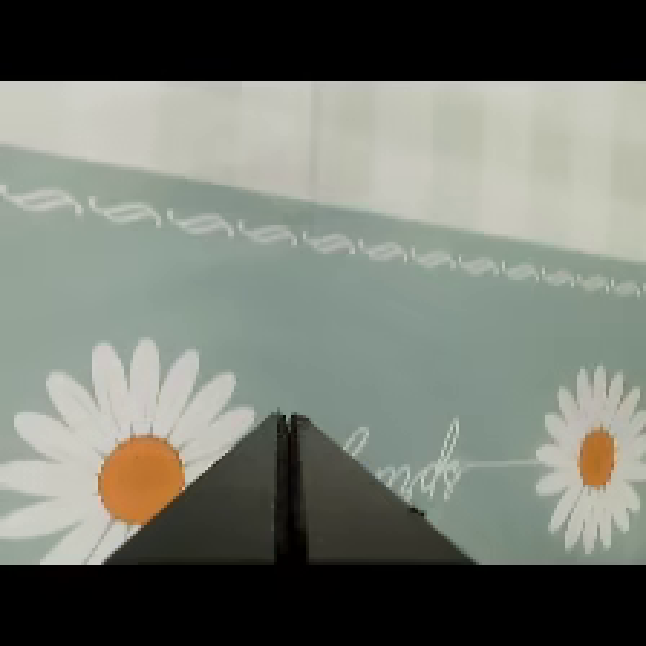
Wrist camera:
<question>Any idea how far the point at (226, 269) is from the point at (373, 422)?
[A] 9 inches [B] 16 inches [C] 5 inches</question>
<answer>C</answer>
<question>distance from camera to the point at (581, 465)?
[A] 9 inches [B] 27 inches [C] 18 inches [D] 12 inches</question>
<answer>C</answer>
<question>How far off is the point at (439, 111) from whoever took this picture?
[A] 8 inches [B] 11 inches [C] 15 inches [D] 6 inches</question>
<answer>C</answer>
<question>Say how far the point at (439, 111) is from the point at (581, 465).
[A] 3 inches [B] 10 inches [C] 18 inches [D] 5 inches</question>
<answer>B</answer>
